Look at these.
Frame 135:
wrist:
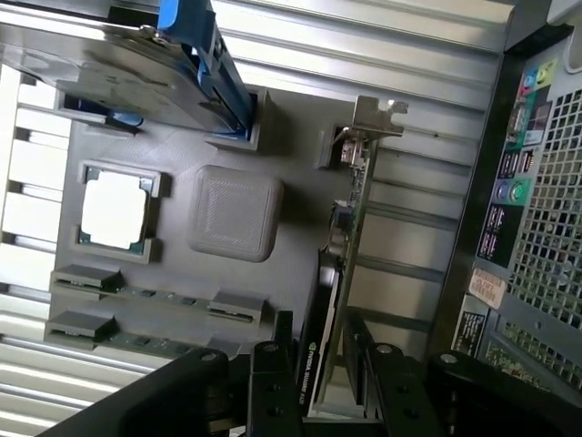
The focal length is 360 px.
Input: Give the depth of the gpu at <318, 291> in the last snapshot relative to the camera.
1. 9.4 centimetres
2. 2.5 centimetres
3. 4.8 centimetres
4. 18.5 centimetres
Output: 4.
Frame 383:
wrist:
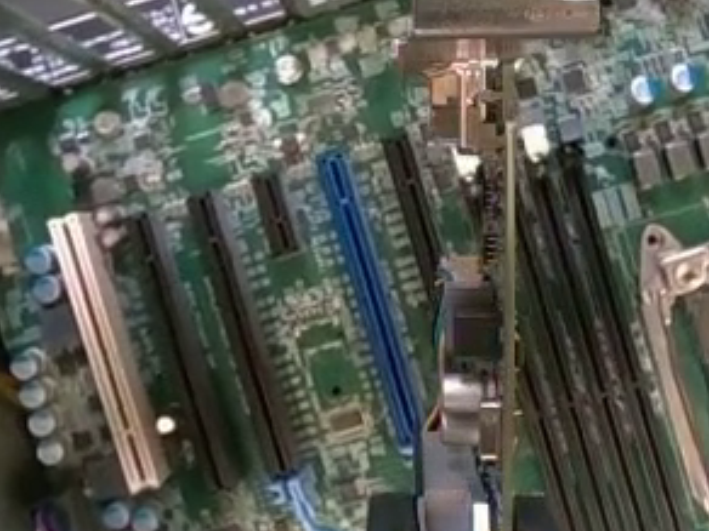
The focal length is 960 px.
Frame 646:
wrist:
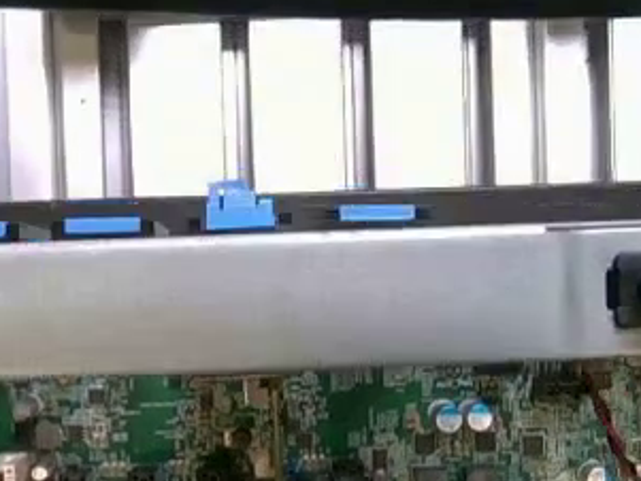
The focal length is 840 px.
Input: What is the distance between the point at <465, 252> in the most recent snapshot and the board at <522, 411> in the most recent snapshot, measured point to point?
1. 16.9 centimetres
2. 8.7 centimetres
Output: 1.
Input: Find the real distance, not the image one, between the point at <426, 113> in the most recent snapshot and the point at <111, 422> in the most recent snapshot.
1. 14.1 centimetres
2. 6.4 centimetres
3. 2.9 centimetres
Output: 1.
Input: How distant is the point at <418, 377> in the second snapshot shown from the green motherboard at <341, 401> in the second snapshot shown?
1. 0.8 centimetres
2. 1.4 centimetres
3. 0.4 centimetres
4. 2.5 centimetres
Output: 4.
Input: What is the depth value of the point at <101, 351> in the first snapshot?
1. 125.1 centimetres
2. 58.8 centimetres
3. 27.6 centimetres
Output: 3.
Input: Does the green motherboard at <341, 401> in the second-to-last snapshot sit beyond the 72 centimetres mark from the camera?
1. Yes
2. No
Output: 2.
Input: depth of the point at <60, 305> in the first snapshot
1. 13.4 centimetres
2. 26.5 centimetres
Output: 2.
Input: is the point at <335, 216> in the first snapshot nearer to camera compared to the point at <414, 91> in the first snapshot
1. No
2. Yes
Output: 2.
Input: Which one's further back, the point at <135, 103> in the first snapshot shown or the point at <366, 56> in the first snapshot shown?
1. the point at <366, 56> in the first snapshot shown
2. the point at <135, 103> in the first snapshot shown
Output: 1.
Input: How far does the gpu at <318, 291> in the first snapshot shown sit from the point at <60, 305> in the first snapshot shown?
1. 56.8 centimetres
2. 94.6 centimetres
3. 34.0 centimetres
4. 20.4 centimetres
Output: 4.
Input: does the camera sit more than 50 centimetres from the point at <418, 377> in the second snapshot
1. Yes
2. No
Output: 2.
